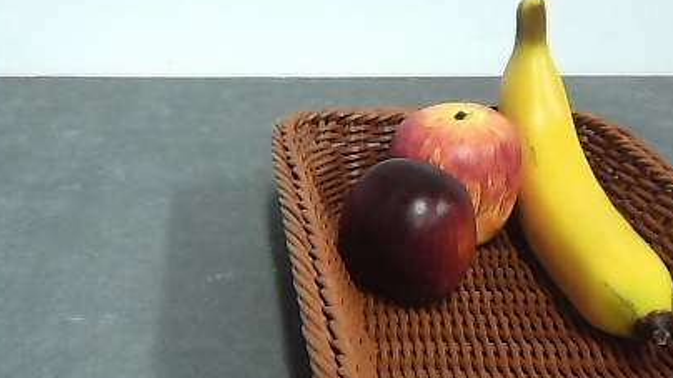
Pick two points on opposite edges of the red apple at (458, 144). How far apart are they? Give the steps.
Physical span ≈ 6.6 cm
Endpoints: (424, 108), (513, 203)
Span in the image = √((513 − 424)² + (203 − 108)²) = 130 px
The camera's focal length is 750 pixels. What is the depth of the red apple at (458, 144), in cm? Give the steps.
Depth = focal length × physical span / span in the image = 750 × 6.6 / 130 = 38.1 cm
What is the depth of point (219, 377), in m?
0.329
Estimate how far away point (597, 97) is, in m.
0.660
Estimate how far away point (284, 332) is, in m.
0.358
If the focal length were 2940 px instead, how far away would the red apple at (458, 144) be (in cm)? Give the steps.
Depth = focal length × physical span / span in the image = 2940 × 6.6 / 130 = 149.3 cm
